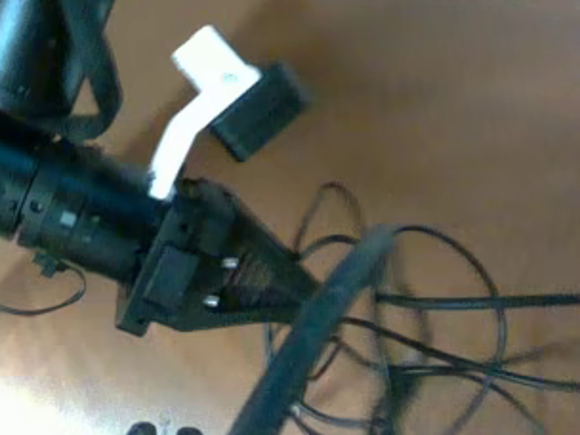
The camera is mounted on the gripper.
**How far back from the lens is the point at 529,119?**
562 millimetres

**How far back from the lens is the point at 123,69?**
909 millimetres

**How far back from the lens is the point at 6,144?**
252 millimetres

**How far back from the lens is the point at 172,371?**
591 millimetres

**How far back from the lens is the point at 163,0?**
907 millimetres

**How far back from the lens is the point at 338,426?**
471 millimetres

